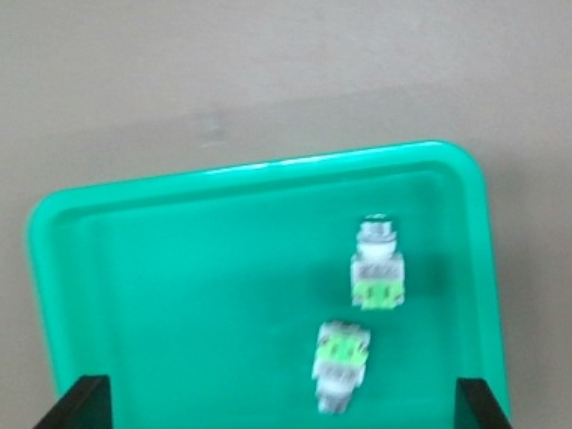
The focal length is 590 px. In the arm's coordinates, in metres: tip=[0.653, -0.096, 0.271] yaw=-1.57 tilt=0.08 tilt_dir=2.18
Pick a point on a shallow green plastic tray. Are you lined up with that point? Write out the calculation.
Shallow green plastic tray: at (188, 285)
Going straight down, the gripper lands at: (334, 201)
Offset right in the image ≈ -0.116 m
Offset up in the image ≈ -0.066 m
Image right, in the arm's axes = (cos(yaw), sin(yaw)) = (cos(-1.57), sin(-1.57)) = (0.001, -1.000)
Image up, in the arm's axes = (-sin(yaw), cos(yaw)) = (1.000, 0.001)
Move = offset right × image right + offset up × image up = -0.116 × (0.001, -1.000) + (-0.066) × (1.000, 0.001) = (-0.066, 0.116) m
Goal = tip + move = (0.653, -0.096) + (-0.066, 0.116) = (0.587, 0.020) m
Length of the move = √((-0.066)² + 0.116²) = 0.133 m
Lined up (within 0.02 m)? 0.133 ≥ 0.02, so no
